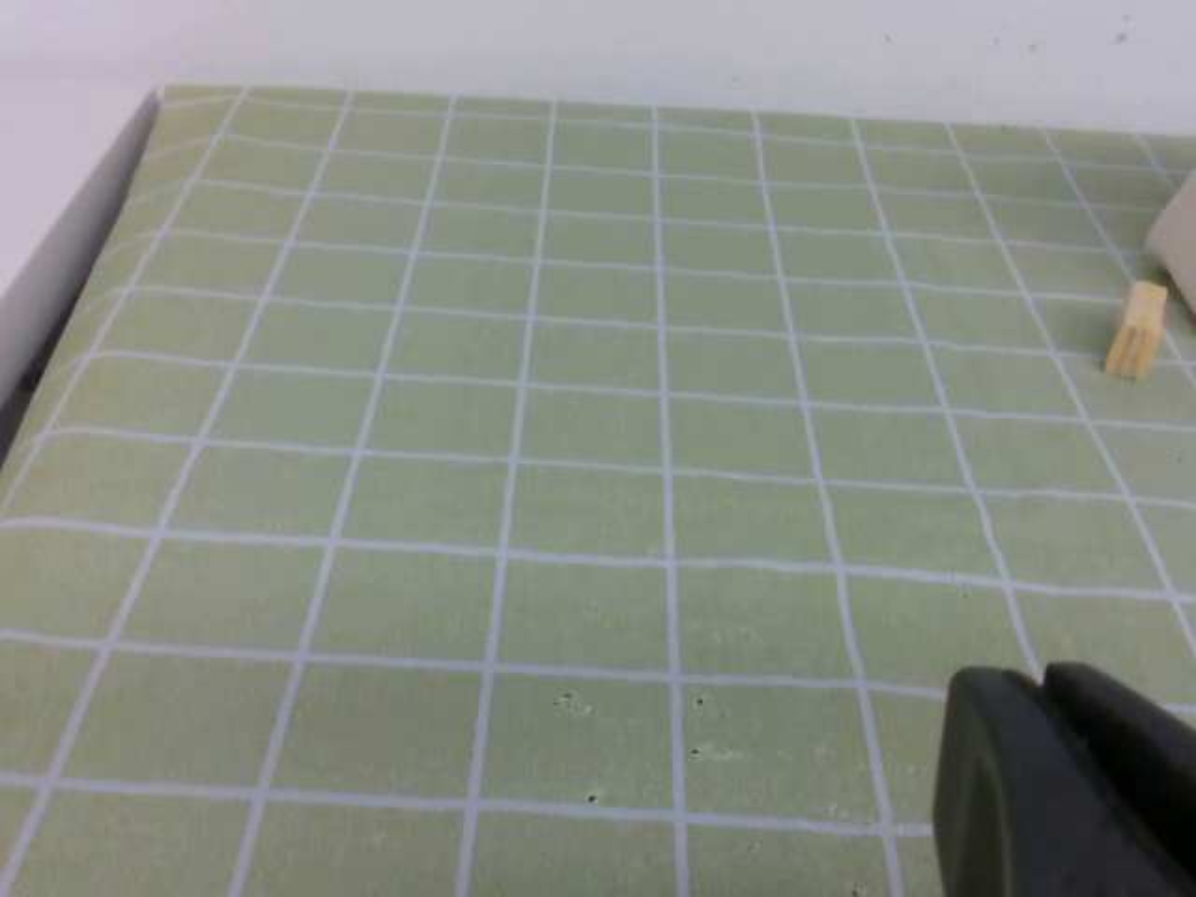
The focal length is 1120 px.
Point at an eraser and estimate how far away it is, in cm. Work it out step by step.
Position in the image: (1133, 329)
Edges: (1124, 378), (1156, 284)
Apparent size = sqrt((1156 - 1124)^2 + (378 - 284)^2) = 99 px
Actual size: about 4.0 cm
Depth = focal length * actual size / apparent size = 1120 * 4.0 / 99 = 45.3 cm
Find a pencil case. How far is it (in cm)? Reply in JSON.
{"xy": [1178, 221], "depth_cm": 47.1}
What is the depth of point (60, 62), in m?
0.57
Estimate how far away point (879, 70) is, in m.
0.59
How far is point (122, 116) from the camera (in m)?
0.54
